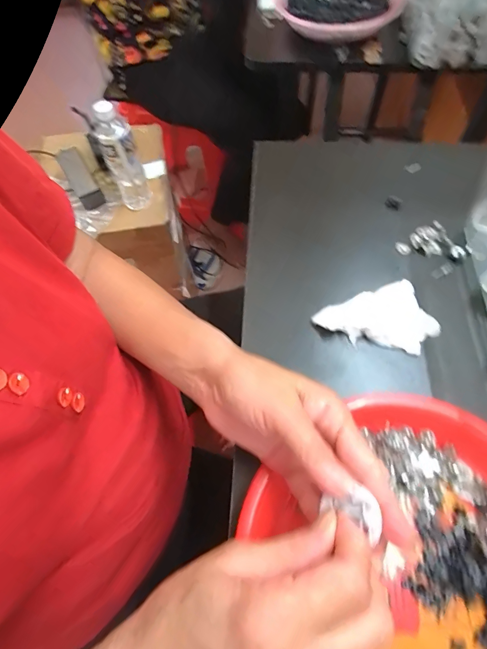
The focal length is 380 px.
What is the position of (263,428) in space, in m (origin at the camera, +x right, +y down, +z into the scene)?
(0.012, 0.063, 0.227)

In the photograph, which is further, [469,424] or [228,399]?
[469,424]

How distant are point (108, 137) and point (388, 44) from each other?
0.499m

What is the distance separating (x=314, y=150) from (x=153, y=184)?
37.4 cm

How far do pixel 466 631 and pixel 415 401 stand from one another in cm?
15.0

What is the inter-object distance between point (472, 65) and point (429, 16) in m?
0.103

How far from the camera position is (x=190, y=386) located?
0.907 ft

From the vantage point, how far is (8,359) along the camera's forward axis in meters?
0.224

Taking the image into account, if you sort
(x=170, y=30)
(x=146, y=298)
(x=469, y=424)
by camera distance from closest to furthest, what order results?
(x=469, y=424) < (x=146, y=298) < (x=170, y=30)

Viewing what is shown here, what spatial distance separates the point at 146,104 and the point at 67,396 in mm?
898

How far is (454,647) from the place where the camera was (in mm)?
236

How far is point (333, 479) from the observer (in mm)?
210

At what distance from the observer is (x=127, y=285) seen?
1.145 feet

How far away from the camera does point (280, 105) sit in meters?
0.628

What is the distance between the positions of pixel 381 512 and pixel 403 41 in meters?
0.683

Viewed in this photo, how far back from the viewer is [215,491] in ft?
1.560

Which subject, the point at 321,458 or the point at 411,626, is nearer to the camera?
the point at 321,458

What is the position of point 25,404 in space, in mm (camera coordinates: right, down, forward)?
(-131, 48, 228)

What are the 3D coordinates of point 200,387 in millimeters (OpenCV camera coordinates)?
(-30, 44, 266)

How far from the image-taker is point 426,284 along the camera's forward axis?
39.1cm

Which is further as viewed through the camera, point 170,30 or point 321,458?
point 170,30

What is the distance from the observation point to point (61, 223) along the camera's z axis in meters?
0.307

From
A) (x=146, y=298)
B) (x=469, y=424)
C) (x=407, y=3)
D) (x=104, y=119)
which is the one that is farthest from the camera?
(x=104, y=119)
